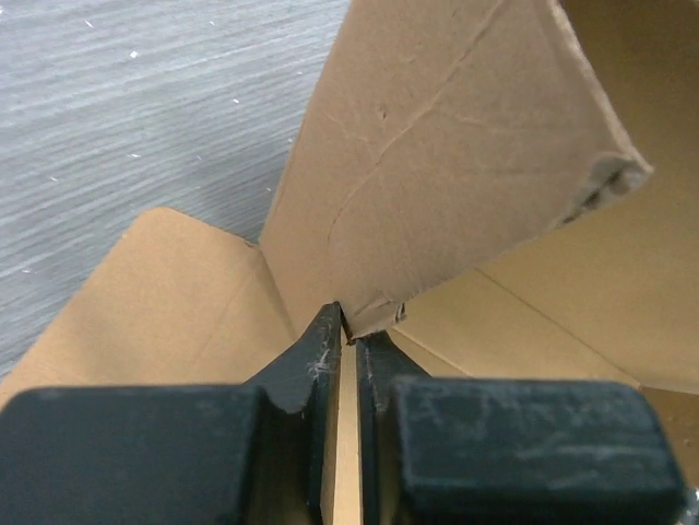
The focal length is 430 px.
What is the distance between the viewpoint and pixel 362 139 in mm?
118

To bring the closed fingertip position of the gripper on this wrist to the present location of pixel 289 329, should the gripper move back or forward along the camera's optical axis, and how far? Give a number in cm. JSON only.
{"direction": "forward", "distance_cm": 6.0}

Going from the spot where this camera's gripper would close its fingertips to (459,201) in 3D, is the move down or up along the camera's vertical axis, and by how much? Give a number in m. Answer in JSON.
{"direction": "up", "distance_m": 0.030}

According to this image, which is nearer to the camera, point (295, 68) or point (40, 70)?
point (40, 70)

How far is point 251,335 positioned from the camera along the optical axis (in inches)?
7.97

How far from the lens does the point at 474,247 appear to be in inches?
3.53

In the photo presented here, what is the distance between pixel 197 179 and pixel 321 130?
10.0 cm

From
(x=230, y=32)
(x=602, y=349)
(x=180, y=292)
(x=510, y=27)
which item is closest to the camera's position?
(x=510, y=27)

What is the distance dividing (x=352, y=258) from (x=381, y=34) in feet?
0.209

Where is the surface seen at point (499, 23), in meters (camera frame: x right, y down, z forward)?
(0.026, -0.042, 0.073)

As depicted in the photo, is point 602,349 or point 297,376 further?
point 602,349

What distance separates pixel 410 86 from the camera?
0.314 ft

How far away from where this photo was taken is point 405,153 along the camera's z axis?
10.2 cm

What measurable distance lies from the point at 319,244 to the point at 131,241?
96mm

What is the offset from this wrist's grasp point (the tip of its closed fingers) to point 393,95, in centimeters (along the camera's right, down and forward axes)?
(1.3, -5.7, -4.8)

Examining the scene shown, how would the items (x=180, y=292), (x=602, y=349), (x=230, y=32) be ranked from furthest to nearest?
(x=602, y=349)
(x=230, y=32)
(x=180, y=292)

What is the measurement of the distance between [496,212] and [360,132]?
0.166 ft

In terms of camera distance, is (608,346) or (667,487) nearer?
(667,487)

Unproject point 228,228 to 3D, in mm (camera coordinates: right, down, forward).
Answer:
(-60, -18, 211)

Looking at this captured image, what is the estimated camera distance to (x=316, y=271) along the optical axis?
16.4 cm

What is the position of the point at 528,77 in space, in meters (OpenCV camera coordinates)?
(0.030, -0.032, 0.072)

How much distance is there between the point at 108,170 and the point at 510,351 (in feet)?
0.789

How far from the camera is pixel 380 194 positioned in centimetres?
11.5

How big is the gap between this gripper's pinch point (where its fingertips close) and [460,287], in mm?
122

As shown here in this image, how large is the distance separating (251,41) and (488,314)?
0.693 ft

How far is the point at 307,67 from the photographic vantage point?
0.829ft

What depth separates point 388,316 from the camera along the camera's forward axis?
0.124m
